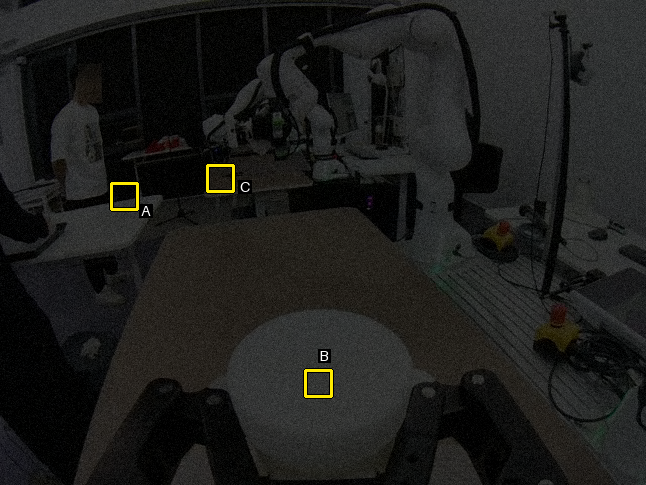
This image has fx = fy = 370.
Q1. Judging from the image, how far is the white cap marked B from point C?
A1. 7.3 feet

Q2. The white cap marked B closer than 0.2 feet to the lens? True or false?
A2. false

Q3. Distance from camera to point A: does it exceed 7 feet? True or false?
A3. true

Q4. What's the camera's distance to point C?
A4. 7.1 feet

